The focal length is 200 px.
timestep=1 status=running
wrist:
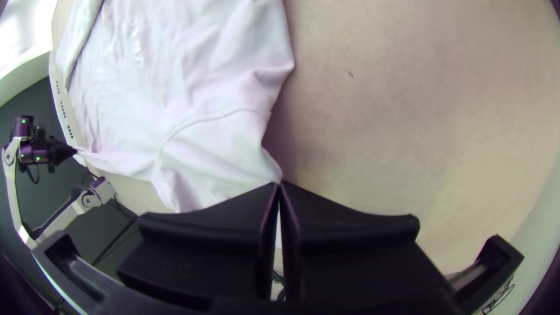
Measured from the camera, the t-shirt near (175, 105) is 6 inches away.
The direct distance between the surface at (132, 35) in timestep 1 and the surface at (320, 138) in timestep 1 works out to 8 inches.
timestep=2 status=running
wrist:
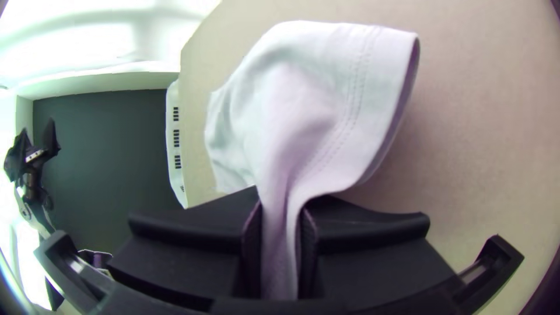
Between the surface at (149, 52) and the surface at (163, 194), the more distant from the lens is the surface at (163, 194).
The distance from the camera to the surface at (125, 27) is 18 inches.
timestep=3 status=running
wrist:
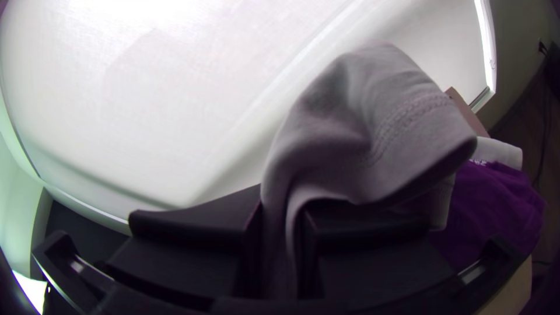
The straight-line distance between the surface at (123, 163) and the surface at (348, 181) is 29 inches.
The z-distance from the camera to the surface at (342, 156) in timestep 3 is 3 inches.
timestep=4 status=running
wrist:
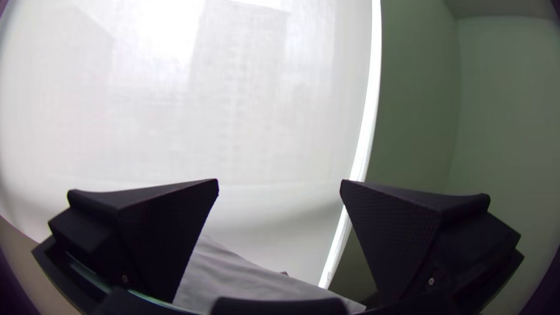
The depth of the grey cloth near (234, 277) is 8 inches.
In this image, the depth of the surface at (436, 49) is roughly 24 inches.
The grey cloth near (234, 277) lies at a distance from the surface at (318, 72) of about 19 inches.
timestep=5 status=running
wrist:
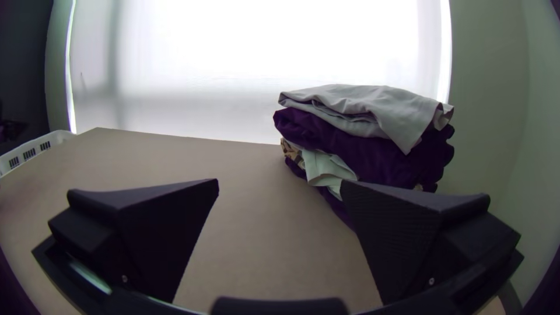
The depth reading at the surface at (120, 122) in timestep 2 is 46 inches.
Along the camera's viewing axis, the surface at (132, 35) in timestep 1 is 6 inches out.
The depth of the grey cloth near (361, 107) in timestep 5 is 10 inches.
